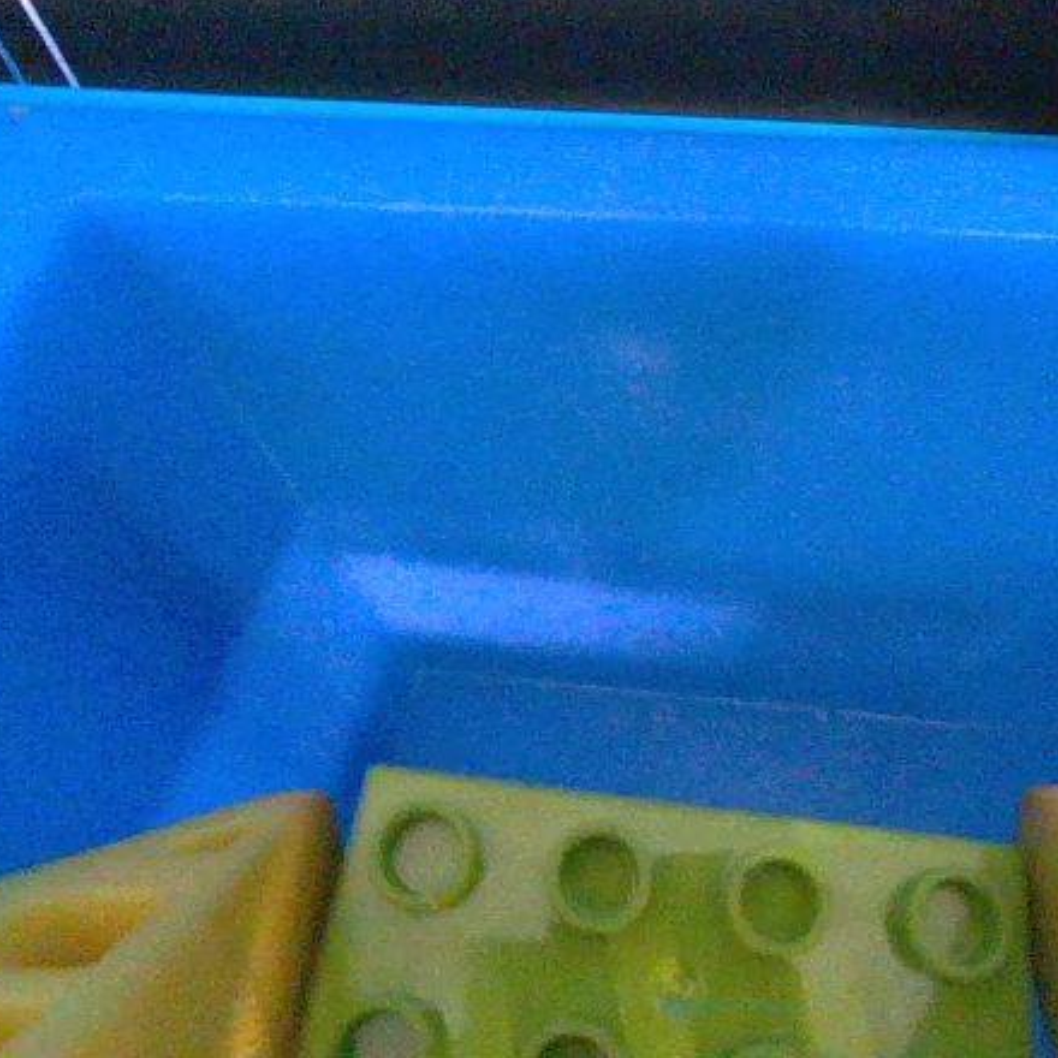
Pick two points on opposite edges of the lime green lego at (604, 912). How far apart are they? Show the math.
Physical size ≈ 6.1 cm
Edge pixels: (335, 912), (1025, 912)
Size in pixels = 1025 - 335 = 690 px
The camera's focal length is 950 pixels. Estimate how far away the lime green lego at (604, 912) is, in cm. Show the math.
Depth = focal length × physical size / size in pixels = 950 × 6.1 / 690 = 8.4 cm
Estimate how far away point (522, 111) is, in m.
0.275
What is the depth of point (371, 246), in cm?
8.5
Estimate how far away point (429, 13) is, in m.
0.268
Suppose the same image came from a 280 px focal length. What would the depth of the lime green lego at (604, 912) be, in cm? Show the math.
Depth = focal length × physical size / size in pixels = 280 × 6.1 / 690 = 2.5 cm
